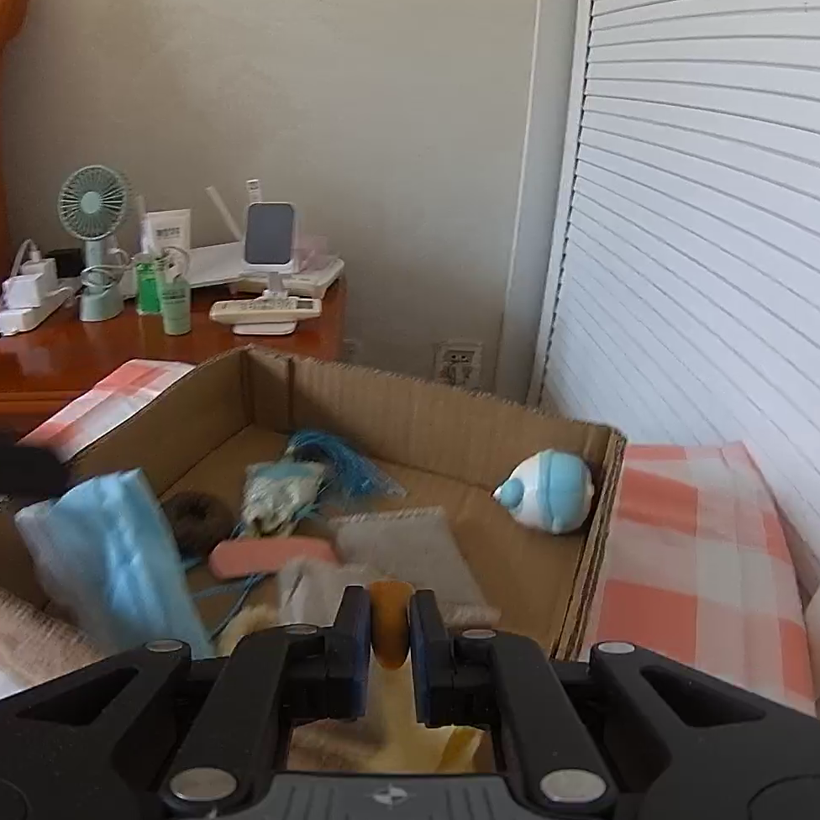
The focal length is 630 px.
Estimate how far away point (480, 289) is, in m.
1.017
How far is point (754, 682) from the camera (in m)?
0.267
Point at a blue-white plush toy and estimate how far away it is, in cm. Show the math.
Position in the image: (548, 494)
Edge pixels: (521, 523), (583, 461)
Apparent span = √((583 − 521)² + (523 − 461)²) = 88 px
Physical span ≈ 4.8 cm
Depth = focal length × physical span ÷ apparent span = 630 × 4.8 ÷ 88 = 34.4 cm
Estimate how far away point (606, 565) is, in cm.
34.2
